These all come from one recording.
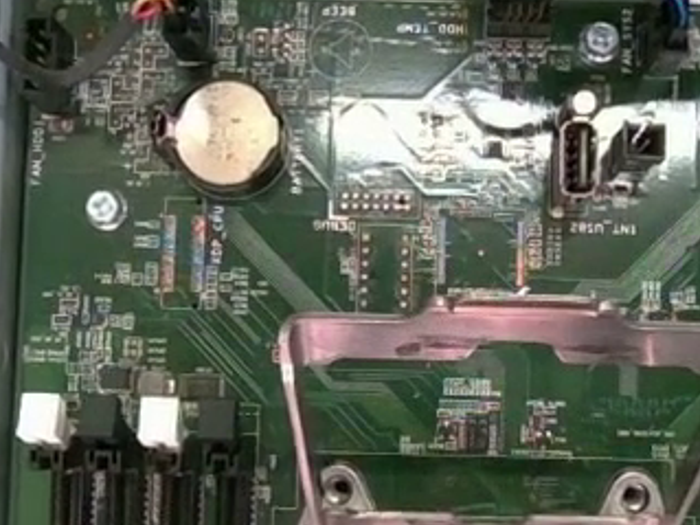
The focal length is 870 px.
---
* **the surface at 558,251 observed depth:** 16.7 centimeters
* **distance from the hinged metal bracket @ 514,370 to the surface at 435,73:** 6.0 centimeters
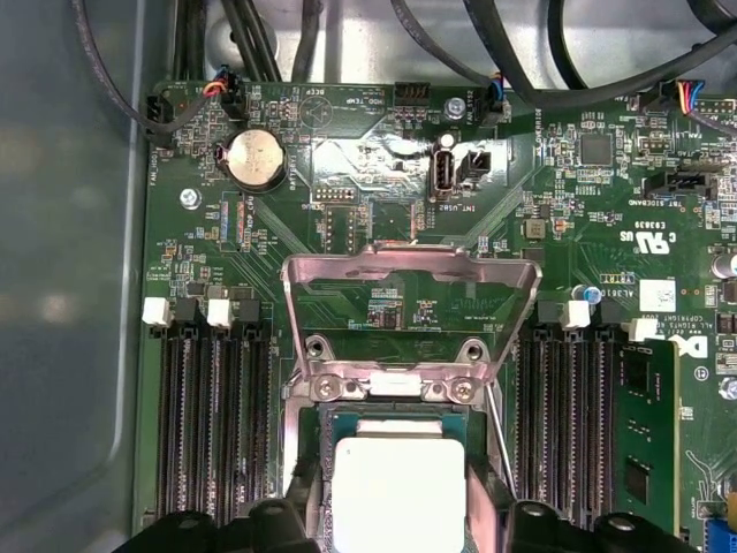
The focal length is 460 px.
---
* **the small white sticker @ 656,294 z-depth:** 16.4 centimeters
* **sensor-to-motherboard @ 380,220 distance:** 16.4 centimeters
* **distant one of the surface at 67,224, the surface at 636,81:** the surface at 636,81
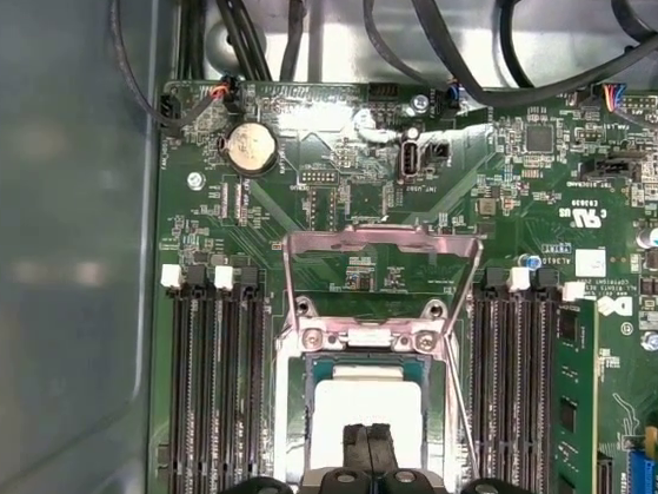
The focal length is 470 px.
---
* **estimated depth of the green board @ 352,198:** 19.9 centimeters
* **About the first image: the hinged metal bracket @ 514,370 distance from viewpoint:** 16.4 centimeters
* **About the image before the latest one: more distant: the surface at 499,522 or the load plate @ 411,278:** the load plate @ 411,278
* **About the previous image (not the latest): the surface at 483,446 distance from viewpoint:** 15.9 centimeters
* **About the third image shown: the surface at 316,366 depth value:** 19.0 centimeters
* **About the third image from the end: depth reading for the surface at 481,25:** 17.5 centimeters
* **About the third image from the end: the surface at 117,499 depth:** 16.1 centimeters
